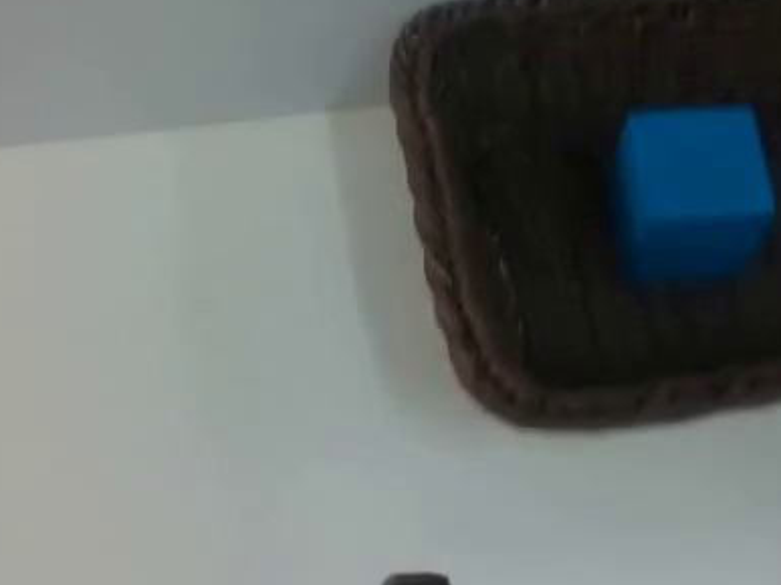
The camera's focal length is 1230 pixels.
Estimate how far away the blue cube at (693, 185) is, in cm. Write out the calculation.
Real span ≈ 7.1 cm
Edges: (689, 107), (698, 282)
Span in pixels = √((698 − 689)² + (282 − 107)²) = 175 px
Distance = focal length × real span / span in pixels = 1230 × 7.1 / 175 = 49.9 cm
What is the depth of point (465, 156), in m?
0.523
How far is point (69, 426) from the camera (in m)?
0.486
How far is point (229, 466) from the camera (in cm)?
48.1
